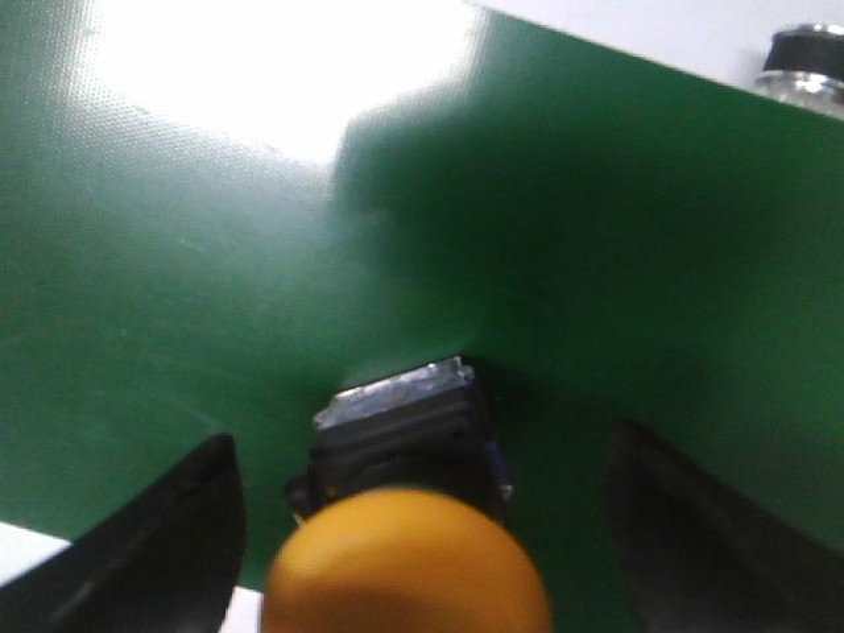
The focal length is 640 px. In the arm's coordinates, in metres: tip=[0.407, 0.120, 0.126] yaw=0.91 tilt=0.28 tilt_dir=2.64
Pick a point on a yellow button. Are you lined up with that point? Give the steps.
Yellow button: at (391, 561)
Spot straight below the gripper: (430, 477)
Offset right in the picture ~ -0.004 m
Offset up in the picture ~ 0.001 m
Picture right, in the arm's axes = (cos(yaw), sin(yaw)) = (cos(0.91), sin(0.91)) = (0.614, 0.790)
Picture up, in the arm's axes = (-sin(yaw), cos(yaw)) = (-0.790, 0.614)
Move = offset right * picture right + offset up * picture up = -0.004 * (0.614, 0.790) + 0.001 * (-0.790, 0.614) = (-0.003, -0.003) m
Goal = tip + move = (0.407, 0.120) + (-0.003, -0.003) = (0.404, 0.117) m
Length of the move = sqrt((-0.003)**2 + (-0.003)**2) = 0.004 m
Lined up (within 0.02 m)? 0.004 < 0.02, so yes
